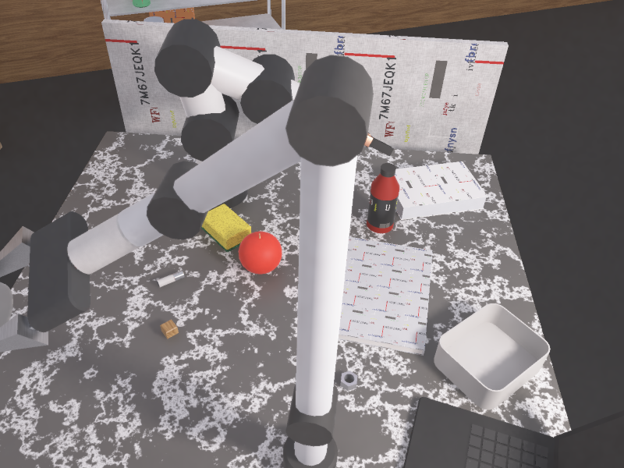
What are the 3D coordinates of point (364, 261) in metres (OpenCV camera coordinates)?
(0.103, 0.054, 1.104)

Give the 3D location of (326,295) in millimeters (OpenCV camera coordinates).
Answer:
(14, 58, 541)

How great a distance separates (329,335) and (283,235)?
0.602 metres

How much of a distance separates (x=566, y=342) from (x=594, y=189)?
0.936m

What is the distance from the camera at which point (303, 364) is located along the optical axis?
627 millimetres

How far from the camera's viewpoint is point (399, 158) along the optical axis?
4.556ft

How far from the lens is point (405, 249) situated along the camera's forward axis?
44.55 inches

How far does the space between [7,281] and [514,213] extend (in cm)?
200.5

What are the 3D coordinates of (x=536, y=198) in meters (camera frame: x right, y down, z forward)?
(0.983, -0.156, 2.481)

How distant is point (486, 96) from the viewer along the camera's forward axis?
4.777 ft

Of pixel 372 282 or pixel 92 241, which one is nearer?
pixel 92 241

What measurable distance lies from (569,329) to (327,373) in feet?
5.210

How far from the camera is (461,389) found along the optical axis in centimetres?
91.5

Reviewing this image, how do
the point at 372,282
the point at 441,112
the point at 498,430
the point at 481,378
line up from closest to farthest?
the point at 498,430
the point at 481,378
the point at 372,282
the point at 441,112

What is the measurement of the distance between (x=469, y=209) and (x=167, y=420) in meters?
0.767

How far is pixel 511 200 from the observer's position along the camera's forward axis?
8.084ft

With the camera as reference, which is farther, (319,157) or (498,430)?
(498,430)

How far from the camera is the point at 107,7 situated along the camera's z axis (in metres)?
2.460

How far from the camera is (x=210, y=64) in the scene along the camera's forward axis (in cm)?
101.3

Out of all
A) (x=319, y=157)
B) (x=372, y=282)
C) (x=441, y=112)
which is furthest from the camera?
(x=441, y=112)

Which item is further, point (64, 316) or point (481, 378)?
point (481, 378)

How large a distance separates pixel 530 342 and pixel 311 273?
1.938ft

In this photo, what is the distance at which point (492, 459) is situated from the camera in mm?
820
